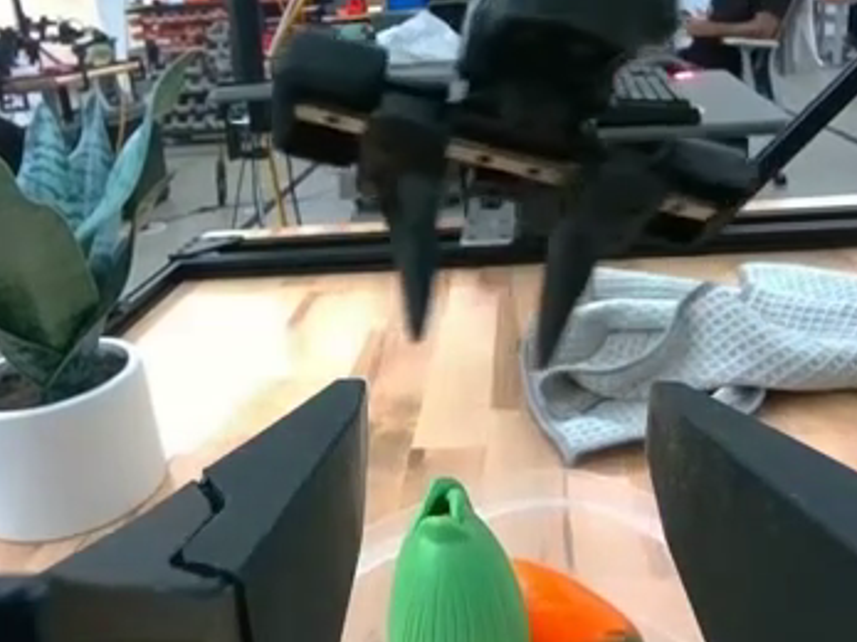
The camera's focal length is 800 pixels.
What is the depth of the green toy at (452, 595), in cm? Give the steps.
True span ≈ 4.0 cm
Opposite edges: (393, 595), (519, 595)
Span in the image = 519 − 393 = 126 px
Distance from the camera = focal length × true span ÷ span in the image = 800 × 4.0 ÷ 126 = 25.4 cm
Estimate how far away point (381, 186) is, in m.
0.29
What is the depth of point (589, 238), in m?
0.29
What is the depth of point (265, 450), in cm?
8.2
